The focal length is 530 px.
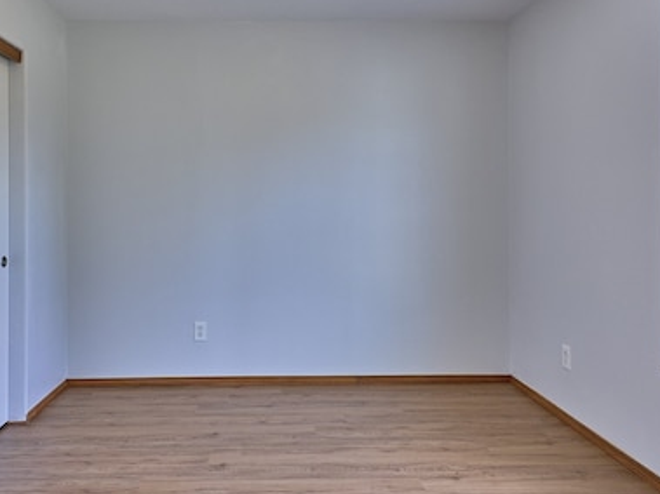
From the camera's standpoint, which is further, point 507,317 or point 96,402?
point 507,317

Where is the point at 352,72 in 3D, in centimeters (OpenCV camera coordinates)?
(14, -116, 342)

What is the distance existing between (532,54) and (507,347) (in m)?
1.87

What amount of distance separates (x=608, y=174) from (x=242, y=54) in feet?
7.21

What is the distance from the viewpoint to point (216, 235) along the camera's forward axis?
3391 millimetres

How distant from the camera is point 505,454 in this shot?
2.65m

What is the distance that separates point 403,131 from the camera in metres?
3.49

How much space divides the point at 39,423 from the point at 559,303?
2903 millimetres

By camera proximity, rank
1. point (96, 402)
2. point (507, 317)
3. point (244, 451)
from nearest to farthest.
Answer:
point (244, 451)
point (96, 402)
point (507, 317)

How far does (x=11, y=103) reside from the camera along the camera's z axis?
8.64 feet

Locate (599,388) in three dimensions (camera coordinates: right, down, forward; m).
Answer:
(1.29, 0.68, 2.77)

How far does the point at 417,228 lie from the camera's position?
3.55m

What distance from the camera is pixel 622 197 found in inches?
100

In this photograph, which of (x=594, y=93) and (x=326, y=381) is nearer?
(x=594, y=93)

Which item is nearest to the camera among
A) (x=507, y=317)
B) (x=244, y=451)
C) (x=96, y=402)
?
(x=244, y=451)

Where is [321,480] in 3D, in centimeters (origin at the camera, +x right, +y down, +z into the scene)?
(-5, 98, 233)

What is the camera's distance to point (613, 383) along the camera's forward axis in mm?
2665

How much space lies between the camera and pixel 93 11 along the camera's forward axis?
3.04 meters

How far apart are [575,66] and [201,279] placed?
2.48 metres

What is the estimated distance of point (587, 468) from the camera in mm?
2549

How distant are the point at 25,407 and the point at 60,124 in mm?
1672

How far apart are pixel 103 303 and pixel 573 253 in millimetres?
2790
